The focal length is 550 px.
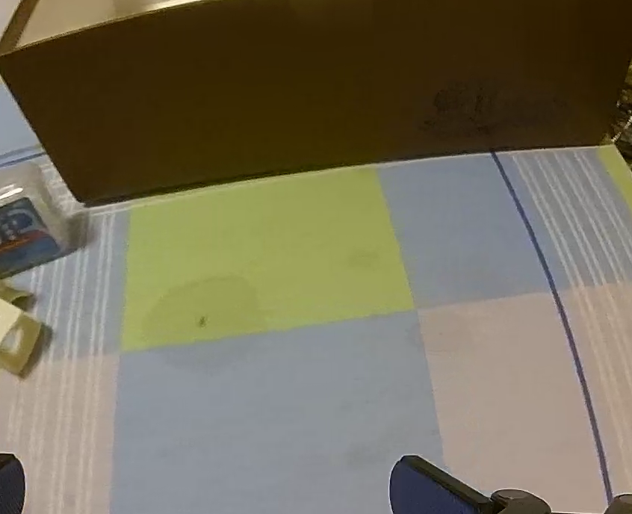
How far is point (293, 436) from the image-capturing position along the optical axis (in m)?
0.234

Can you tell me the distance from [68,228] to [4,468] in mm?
241

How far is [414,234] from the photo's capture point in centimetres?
29.1

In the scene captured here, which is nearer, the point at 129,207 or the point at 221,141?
the point at 221,141

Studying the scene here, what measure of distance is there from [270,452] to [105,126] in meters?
0.174

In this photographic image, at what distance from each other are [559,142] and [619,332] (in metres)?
0.115

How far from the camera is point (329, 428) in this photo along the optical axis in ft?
0.771

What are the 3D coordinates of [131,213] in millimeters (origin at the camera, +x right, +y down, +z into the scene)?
(-107, -27, 315)

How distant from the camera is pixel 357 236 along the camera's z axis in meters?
0.293

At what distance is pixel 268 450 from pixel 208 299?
85 millimetres

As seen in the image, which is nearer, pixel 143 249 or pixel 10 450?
pixel 10 450

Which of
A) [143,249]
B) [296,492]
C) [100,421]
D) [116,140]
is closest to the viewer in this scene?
[296,492]

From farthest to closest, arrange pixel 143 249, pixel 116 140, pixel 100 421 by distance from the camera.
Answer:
pixel 143 249 > pixel 116 140 > pixel 100 421

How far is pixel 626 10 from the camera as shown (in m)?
0.219

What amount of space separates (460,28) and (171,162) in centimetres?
16.0

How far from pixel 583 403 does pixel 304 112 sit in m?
0.188

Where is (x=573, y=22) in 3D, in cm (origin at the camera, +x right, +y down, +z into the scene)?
(12.5, -11.1, 22.8)

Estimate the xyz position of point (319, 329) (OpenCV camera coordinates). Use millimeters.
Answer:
(2, 34, 264)

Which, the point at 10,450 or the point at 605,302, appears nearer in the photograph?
the point at 10,450

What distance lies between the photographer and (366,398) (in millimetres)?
242

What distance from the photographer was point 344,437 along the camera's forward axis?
232 millimetres

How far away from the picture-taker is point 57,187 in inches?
13.22

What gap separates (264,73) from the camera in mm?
244
